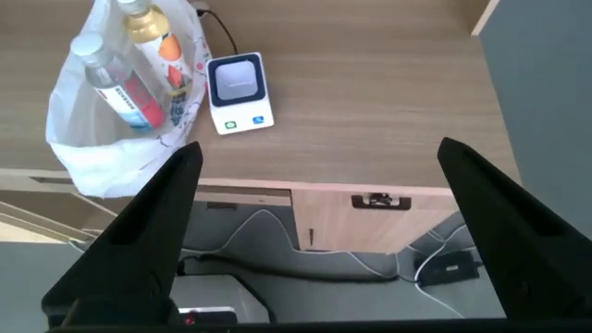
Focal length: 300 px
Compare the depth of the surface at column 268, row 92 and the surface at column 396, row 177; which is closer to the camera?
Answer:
The surface at column 396, row 177
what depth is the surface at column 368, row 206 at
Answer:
About 21.0 in
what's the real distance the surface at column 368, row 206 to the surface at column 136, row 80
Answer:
About 16.1 in
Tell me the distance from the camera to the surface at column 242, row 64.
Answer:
About 19.2 in
